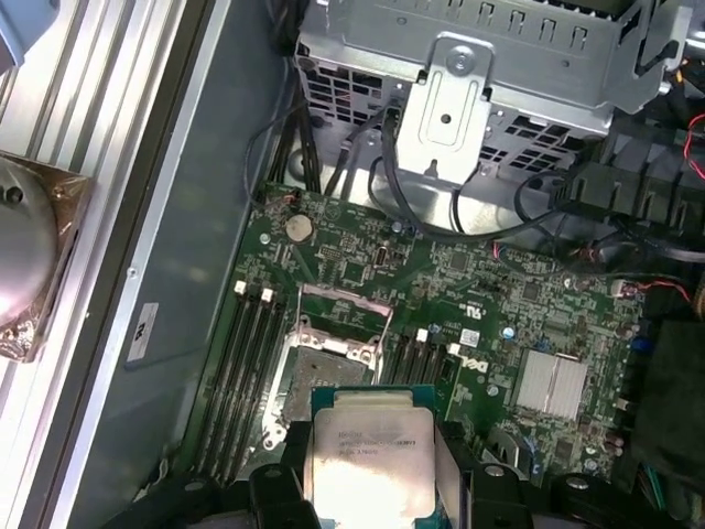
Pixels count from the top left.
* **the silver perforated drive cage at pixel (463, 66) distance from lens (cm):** 25.7
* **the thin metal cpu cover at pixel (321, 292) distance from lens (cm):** 32.9
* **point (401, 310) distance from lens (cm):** 32.8
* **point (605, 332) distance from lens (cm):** 32.4
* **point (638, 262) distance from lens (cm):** 32.1
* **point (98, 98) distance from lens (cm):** 37.0
